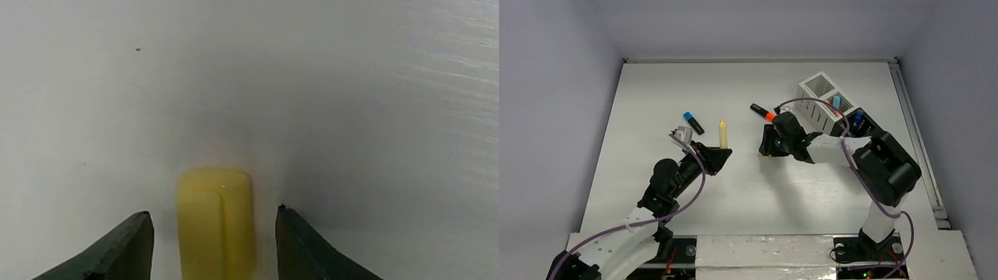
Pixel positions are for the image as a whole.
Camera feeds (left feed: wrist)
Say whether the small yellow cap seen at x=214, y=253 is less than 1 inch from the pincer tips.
yes
